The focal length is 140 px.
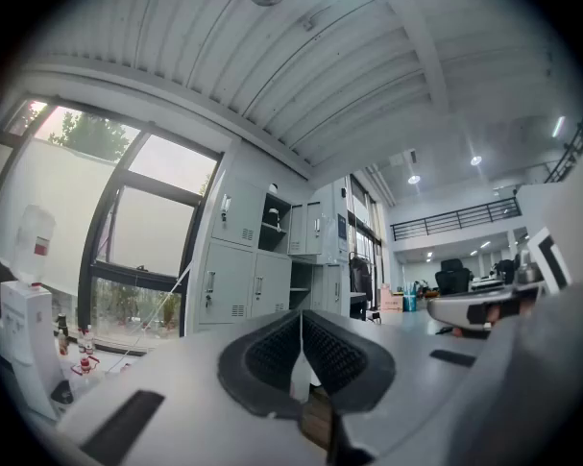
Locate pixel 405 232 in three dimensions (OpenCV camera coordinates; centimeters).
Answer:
(481.7, -7.0, 513.2)

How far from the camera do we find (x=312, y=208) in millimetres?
1101

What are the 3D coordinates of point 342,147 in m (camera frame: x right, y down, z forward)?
(0.667, -1.149, 1.715)

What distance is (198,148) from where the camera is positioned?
142.2cm

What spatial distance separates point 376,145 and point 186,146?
214.0 cm

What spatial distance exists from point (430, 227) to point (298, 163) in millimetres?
6003

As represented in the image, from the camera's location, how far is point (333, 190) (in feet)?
8.85

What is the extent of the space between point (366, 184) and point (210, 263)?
226.01 inches

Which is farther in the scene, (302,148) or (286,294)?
(302,148)

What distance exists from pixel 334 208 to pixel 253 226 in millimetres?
2007

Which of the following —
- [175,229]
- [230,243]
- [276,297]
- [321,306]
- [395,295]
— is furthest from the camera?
[395,295]

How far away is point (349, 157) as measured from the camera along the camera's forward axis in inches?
64.29

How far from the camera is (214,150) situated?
1534 millimetres

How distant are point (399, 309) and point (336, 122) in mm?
4717

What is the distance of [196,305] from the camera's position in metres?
0.59

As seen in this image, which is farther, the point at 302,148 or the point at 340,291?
the point at 302,148

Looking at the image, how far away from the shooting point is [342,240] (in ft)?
8.26

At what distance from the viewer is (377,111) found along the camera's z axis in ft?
3.73

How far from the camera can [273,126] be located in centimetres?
154.7

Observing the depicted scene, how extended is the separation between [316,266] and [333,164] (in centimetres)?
141.1

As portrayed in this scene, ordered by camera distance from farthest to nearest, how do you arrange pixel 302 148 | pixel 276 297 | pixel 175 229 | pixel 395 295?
pixel 395 295 → pixel 302 148 → pixel 175 229 → pixel 276 297

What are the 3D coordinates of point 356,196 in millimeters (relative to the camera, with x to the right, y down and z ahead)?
(2130, -1213, 4424)
